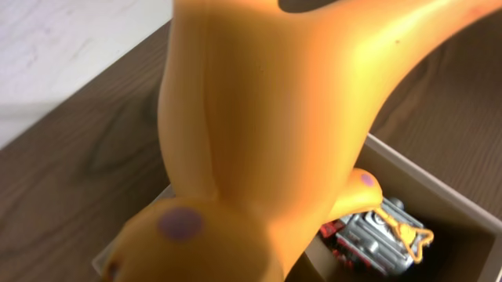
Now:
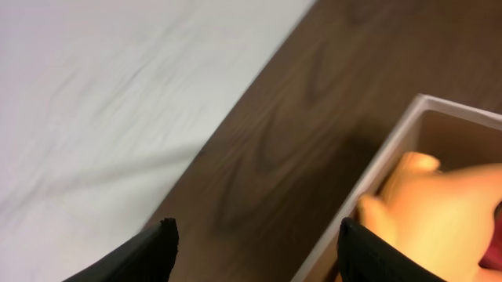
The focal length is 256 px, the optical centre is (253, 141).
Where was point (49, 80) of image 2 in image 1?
out of view
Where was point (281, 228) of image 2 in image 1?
[152, 179]
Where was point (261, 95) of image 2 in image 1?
[158, 49]
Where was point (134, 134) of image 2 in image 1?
out of view
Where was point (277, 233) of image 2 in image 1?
[147, 183]
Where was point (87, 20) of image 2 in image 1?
out of view
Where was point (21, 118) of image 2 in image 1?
out of view
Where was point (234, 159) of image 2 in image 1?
[115, 107]
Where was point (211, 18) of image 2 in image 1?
out of view
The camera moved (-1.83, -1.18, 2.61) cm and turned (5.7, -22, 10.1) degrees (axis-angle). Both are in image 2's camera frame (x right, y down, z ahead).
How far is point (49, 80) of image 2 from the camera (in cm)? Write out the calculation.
Same point in image 1: out of view, so can't triangulate
Estimated depth ~ 22.0 cm
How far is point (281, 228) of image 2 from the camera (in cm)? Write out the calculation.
Same point in image 1: (152, 179)
Lens distortion: small
Without the rotation = (152, 179) rotated by (-5.7, 22, -10.1) degrees = (264, 210)
Parallax in y = 210 - 228 = -18 px
Pixels from centre = 210 - 141 = 69 px
Depth = (focal length * move down - pixels from centre * move ahead) / parallax = (256 * (-1.18) - 69 * 2.61) / (-18) = (-302.08 - 180.09) / (-18) = -482.17 / (-18) = 26.8 cm
